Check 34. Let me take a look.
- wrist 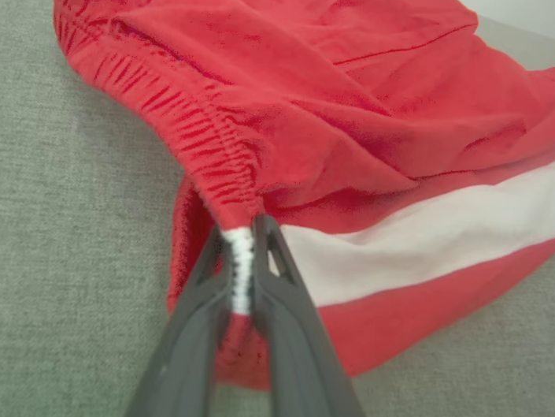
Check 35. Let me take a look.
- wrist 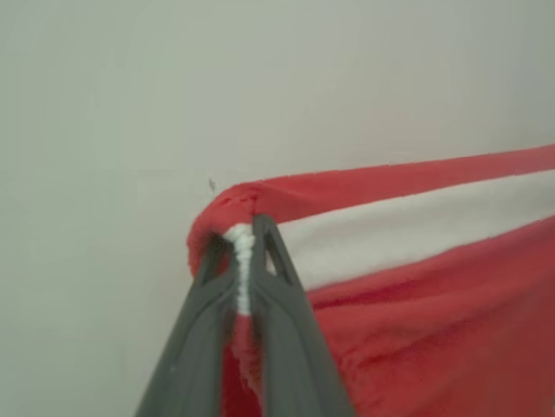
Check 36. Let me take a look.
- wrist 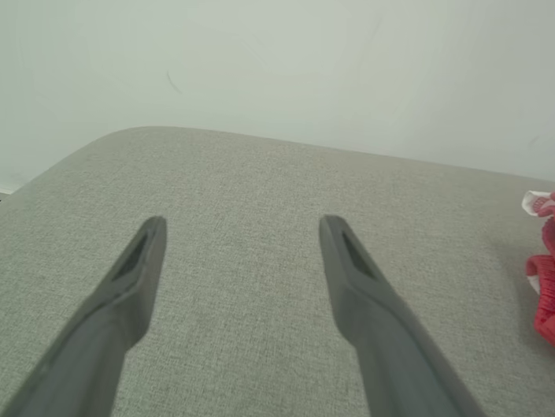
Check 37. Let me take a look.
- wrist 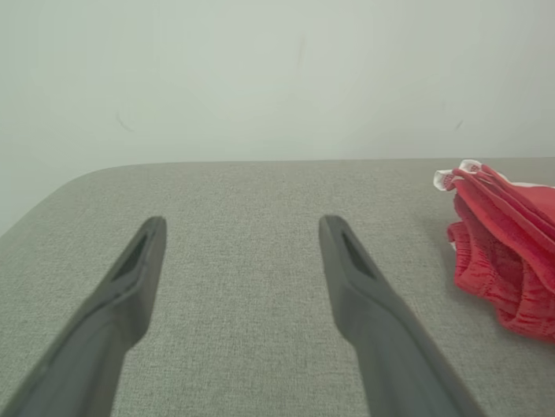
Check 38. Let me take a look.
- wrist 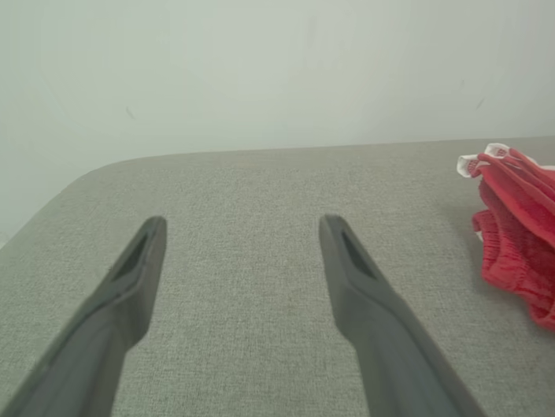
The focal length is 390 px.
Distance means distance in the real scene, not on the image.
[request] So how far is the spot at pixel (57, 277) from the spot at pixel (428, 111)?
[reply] 59.7 centimetres
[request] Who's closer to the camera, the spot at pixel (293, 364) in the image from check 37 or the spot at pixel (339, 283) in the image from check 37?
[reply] The spot at pixel (339, 283) in the image from check 37
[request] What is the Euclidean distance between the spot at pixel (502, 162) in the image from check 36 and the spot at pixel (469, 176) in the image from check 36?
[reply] 24.5 centimetres
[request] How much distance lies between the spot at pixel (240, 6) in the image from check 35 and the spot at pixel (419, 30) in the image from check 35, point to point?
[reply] 14.8 centimetres
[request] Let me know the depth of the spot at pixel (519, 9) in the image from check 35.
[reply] 34.5 centimetres
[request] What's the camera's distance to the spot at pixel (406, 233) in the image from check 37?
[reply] 34.1 centimetres
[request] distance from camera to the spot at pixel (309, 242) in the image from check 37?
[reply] 33.1 centimetres
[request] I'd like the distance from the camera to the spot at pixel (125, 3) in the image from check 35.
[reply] 22.2 centimetres
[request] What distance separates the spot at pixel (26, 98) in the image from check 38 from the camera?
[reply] 64.7 centimetres
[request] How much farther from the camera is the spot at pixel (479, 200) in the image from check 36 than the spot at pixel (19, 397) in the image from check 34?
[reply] 28.7 centimetres
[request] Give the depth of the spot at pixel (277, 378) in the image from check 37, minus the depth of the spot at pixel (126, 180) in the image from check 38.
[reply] -23.3 centimetres
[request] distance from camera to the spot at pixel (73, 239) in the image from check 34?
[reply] 11.8 centimetres
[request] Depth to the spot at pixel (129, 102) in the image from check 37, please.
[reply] 64.9 centimetres
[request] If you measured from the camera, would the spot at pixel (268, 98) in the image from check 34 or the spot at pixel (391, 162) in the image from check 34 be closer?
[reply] The spot at pixel (268, 98) in the image from check 34
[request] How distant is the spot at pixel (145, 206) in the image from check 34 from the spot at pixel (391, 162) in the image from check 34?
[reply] 10.0 centimetres
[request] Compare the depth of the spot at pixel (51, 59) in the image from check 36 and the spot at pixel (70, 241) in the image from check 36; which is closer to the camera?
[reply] The spot at pixel (70, 241) in the image from check 36
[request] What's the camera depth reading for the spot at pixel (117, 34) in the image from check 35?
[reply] 22.3 centimetres
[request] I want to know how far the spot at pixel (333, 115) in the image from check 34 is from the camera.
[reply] 14.0 centimetres
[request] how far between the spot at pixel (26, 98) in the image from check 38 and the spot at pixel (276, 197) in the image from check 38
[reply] 56.3 centimetres
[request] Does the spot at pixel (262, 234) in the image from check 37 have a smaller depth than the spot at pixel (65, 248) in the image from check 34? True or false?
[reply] False
